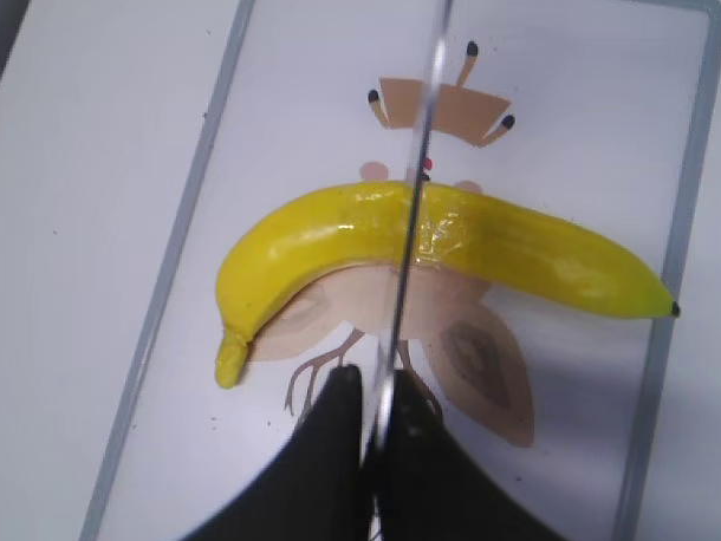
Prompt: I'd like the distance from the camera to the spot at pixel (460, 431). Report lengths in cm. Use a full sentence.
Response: In camera coordinates, the spot at pixel (460, 431) has a depth of 24.4 cm.

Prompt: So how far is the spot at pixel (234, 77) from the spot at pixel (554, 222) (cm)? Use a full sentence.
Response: Measured in 3D, the distance from the spot at pixel (234, 77) to the spot at pixel (554, 222) is 16.2 cm.

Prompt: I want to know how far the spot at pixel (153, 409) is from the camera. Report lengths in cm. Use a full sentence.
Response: The z-distance from the camera to the spot at pixel (153, 409) is 26.9 cm.

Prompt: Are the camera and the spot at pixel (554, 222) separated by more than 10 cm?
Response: Yes

